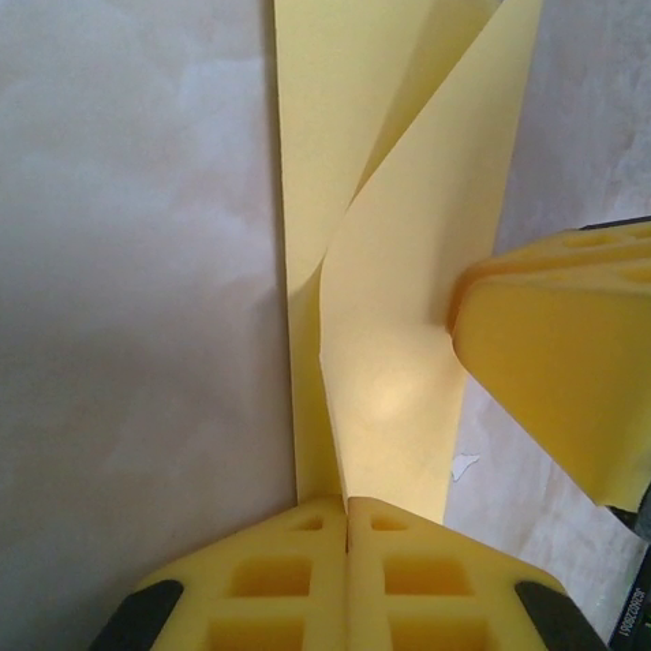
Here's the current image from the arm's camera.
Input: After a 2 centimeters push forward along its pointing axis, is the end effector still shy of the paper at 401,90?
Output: yes
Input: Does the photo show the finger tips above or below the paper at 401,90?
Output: below
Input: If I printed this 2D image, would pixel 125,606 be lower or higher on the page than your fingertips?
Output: lower
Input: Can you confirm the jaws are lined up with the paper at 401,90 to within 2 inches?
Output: no
